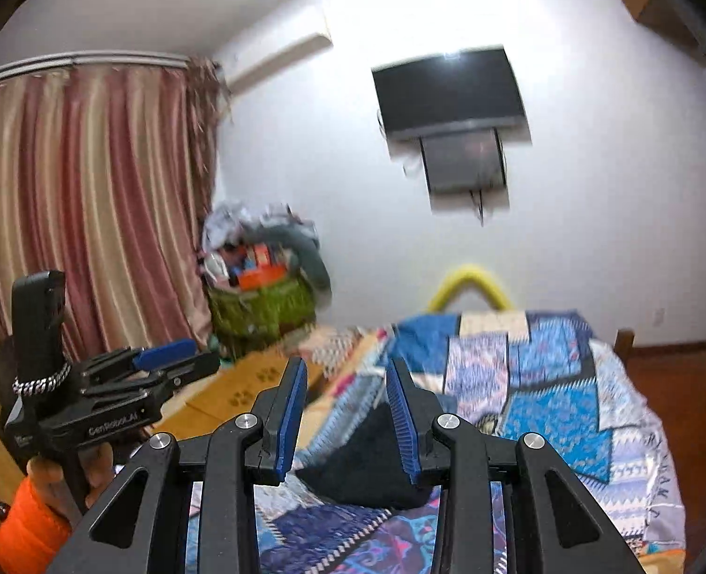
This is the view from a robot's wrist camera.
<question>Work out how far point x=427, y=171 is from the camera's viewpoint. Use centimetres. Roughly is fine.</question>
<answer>135 centimetres</answer>
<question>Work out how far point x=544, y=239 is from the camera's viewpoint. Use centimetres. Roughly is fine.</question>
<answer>124 centimetres</answer>
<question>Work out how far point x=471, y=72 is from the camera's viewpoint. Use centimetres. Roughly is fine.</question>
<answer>106 centimetres</answer>
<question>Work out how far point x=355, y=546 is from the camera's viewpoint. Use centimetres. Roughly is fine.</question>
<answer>26 centimetres</answer>
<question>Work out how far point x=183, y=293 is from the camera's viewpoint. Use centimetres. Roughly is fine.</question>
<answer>166 centimetres</answer>
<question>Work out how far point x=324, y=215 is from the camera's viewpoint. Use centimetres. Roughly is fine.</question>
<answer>177 centimetres</answer>
